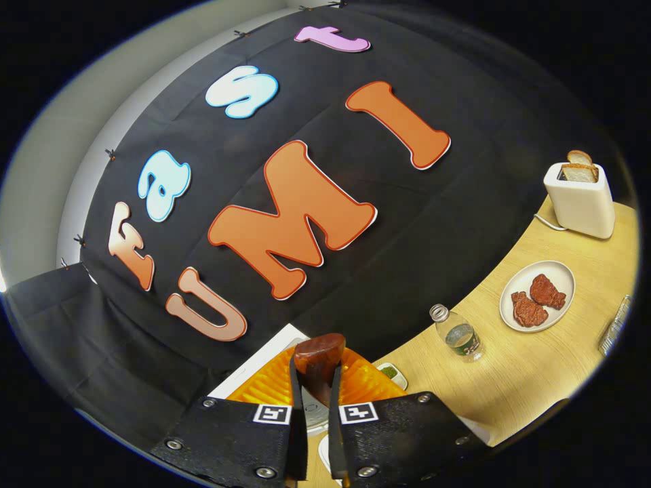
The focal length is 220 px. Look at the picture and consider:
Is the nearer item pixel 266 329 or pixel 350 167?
pixel 350 167

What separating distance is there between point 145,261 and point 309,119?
0.74 m

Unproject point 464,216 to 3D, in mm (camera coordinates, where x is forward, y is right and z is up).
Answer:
(510, 383, 87)

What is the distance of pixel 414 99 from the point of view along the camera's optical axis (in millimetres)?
432

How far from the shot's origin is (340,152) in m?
0.48

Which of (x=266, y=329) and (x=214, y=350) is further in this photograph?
(x=214, y=350)

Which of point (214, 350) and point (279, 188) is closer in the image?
point (279, 188)

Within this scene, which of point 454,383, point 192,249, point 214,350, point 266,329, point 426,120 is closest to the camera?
point 454,383

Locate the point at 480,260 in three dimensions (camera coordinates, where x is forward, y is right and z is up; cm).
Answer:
(53.7, 47.1, -5.3)

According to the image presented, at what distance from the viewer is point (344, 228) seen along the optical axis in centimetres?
52.4

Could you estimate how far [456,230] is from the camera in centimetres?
52.0

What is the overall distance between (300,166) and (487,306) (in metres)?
0.63

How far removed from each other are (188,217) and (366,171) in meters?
0.50

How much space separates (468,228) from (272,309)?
0.62 metres

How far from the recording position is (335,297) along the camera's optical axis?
577mm

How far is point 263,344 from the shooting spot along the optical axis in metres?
0.65

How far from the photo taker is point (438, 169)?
482 mm

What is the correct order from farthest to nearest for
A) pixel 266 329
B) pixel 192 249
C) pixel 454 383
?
pixel 266 329, pixel 192 249, pixel 454 383

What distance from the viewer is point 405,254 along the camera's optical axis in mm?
541

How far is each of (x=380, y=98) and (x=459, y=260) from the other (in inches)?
21.57

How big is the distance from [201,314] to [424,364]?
71.9cm

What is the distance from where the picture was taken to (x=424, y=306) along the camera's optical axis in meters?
0.58

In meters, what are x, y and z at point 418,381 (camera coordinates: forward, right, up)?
(0.415, 0.245, -0.397)
